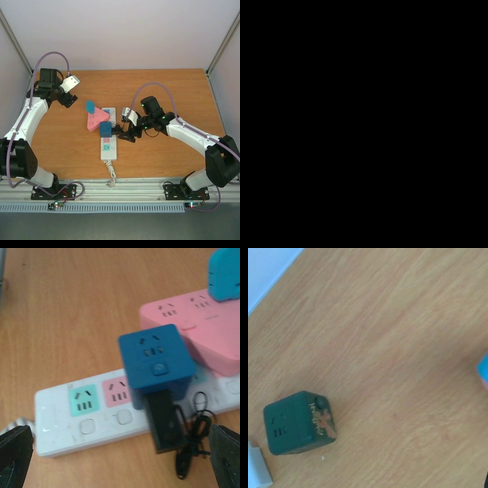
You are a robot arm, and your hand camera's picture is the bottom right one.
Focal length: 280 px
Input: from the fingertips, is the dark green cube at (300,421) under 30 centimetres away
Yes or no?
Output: Yes
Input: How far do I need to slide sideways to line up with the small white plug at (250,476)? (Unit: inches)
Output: About 5.2 inches left, I think.
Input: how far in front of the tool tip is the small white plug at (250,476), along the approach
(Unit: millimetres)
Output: It's 171 millimetres.
